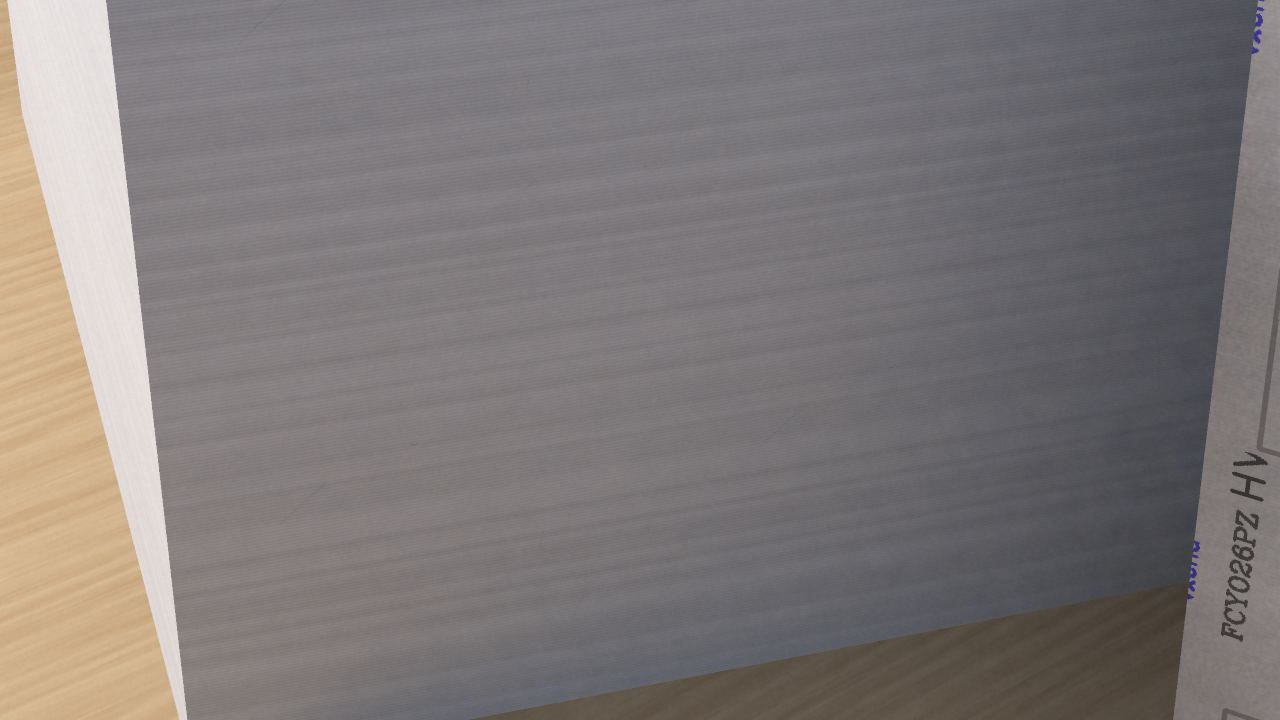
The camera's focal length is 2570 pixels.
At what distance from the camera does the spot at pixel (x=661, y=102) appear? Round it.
Around 16 inches.
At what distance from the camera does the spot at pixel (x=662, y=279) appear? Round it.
Around 17 inches.
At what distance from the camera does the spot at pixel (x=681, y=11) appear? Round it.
Around 16 inches.
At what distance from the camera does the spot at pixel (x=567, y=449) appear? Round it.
Around 17 inches.
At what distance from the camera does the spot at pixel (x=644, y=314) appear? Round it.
Around 17 inches.
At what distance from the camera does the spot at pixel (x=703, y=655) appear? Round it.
Around 18 inches.
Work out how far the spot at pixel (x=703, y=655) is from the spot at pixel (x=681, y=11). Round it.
approx 5 inches
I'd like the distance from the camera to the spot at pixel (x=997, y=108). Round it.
About 17 inches from the camera.
